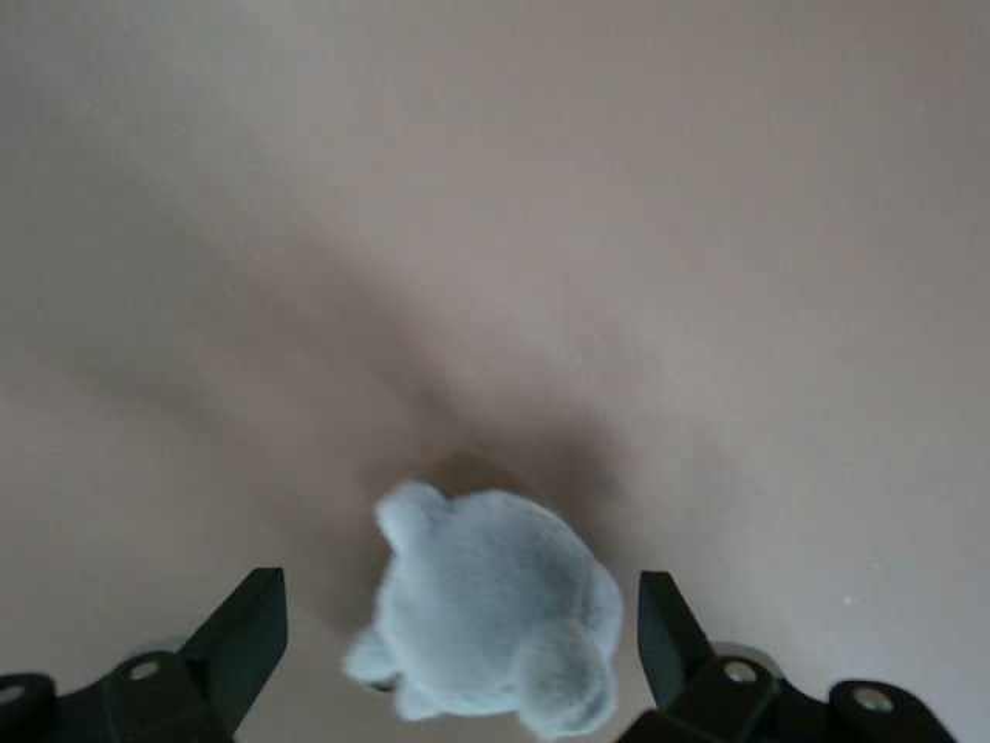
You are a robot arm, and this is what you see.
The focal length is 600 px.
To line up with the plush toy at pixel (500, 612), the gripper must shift right.
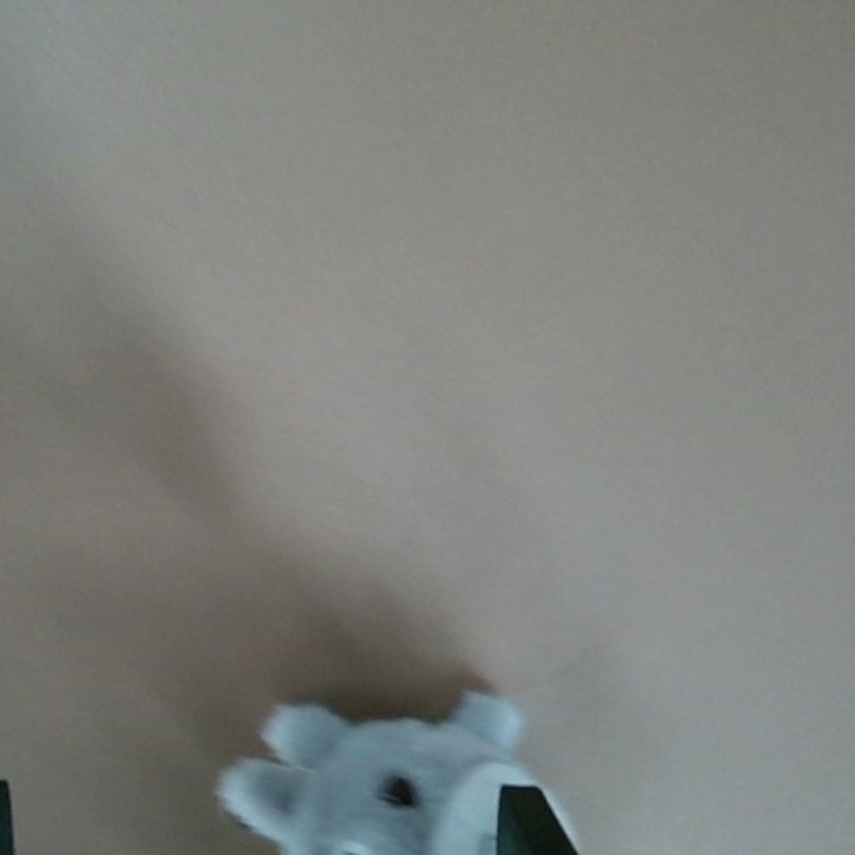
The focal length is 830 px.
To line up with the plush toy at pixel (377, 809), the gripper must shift right.
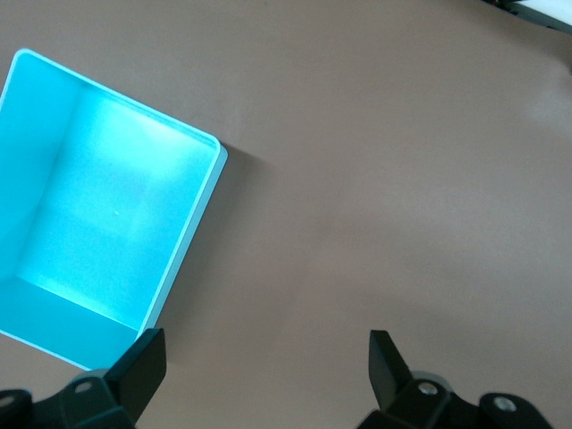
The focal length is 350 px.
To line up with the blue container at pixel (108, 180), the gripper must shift left.
